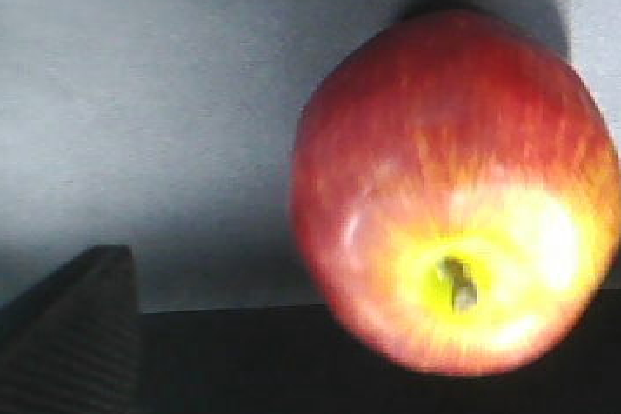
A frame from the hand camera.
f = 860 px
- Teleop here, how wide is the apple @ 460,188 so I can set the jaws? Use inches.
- roughly 2.6 inches
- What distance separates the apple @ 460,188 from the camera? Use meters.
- Depth: 0.161 meters.
